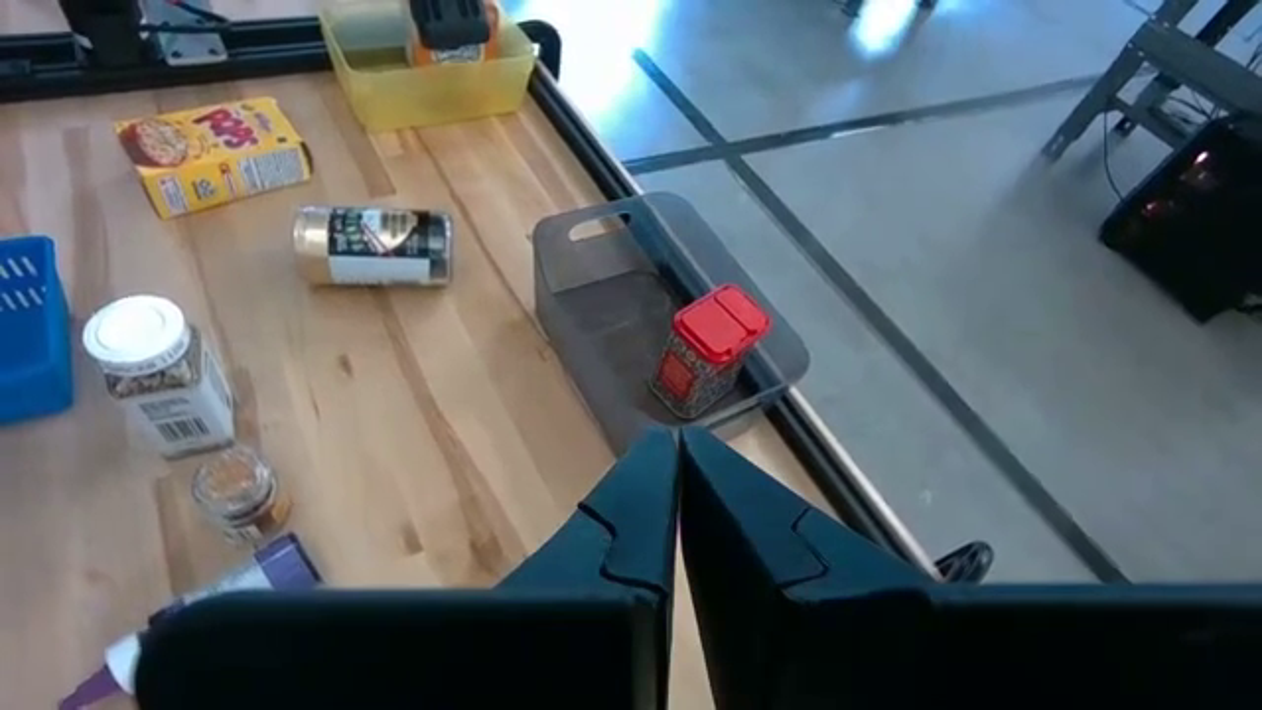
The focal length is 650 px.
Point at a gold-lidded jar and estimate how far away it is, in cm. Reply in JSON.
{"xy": [361, 245], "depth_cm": 47.0}
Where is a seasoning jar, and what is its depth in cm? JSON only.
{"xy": [160, 365], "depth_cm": 33.4}
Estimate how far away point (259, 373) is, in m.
0.449
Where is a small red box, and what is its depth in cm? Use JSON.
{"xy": [720, 324], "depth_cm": 44.5}
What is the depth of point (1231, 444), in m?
1.812
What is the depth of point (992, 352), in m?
1.866
